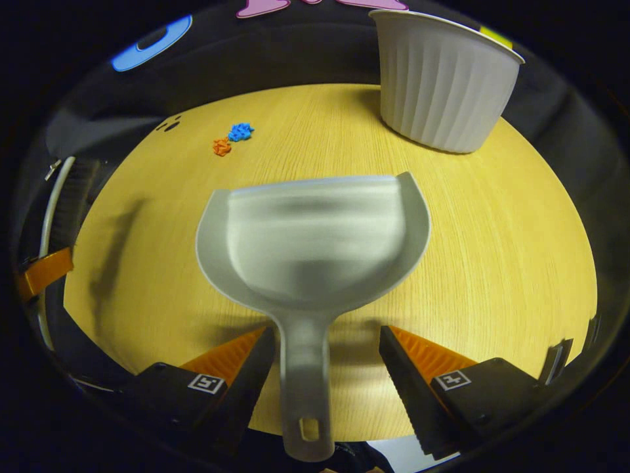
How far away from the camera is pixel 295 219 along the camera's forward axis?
0.644ft

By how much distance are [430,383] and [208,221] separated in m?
0.213

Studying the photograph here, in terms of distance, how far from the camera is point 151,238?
21.8cm

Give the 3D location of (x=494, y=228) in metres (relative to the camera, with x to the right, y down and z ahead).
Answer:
(0.192, -0.011, 0.165)

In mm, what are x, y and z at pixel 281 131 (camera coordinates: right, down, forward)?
(-53, -185, 285)

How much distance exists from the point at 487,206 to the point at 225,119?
0.493 m

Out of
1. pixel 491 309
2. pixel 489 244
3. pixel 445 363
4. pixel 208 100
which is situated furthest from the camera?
pixel 208 100

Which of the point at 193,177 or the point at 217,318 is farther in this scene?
the point at 193,177

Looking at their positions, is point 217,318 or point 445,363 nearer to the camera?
point 445,363

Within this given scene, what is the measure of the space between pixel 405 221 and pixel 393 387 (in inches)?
6.39

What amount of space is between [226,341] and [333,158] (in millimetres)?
249

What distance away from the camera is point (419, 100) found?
17.3cm

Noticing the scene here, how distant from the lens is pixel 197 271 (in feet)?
0.611

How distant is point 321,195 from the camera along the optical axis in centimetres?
19.5

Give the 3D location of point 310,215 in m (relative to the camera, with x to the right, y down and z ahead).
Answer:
(-0.004, -0.023, 0.195)

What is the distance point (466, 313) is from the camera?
5.25 inches

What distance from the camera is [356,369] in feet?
0.420

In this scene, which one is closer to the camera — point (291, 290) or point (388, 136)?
point (291, 290)

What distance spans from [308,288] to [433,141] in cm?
25.1

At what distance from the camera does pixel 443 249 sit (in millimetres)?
165

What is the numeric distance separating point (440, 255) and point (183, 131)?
57.7 cm

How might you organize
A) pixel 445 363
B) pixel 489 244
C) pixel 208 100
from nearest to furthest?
pixel 445 363, pixel 489 244, pixel 208 100

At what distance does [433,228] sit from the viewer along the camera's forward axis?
17.7 cm
